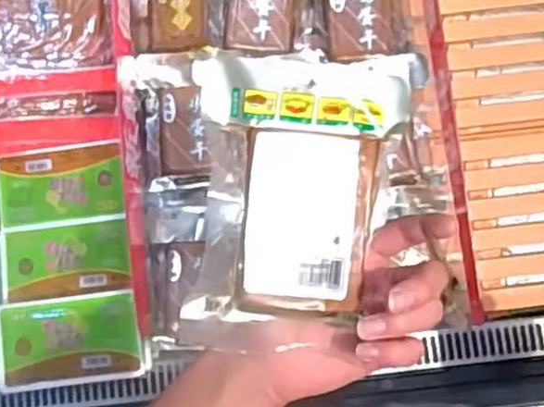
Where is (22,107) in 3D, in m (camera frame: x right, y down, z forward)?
(-0.270, -0.104, 0.776)

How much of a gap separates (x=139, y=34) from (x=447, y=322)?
492 millimetres

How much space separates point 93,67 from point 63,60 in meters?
0.032

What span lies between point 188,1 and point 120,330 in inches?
15.27

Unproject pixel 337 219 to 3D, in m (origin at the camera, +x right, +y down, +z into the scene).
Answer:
(0.038, 0.009, 0.409)

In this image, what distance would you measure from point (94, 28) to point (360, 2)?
0.995ft

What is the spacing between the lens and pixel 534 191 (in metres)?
0.872

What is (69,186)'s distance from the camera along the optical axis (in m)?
0.785

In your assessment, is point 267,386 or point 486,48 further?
point 486,48

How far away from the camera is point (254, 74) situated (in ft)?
1.352

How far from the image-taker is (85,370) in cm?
72.8

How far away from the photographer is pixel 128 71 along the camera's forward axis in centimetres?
80.4

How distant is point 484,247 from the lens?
33.72 inches

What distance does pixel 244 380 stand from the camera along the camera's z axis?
43.5cm

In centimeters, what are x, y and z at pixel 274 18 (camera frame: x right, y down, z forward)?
(0.3, -21.4, 81.9)

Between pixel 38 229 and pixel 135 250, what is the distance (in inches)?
4.71

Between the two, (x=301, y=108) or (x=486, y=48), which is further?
(x=486, y=48)

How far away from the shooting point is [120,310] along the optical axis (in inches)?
28.84

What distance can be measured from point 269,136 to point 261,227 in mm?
52

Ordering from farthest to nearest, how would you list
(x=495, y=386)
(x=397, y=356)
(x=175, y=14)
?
(x=175, y=14) → (x=495, y=386) → (x=397, y=356)

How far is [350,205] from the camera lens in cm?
40.9

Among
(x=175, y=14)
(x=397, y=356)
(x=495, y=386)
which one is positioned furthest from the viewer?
(x=175, y=14)

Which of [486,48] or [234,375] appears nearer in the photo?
[234,375]
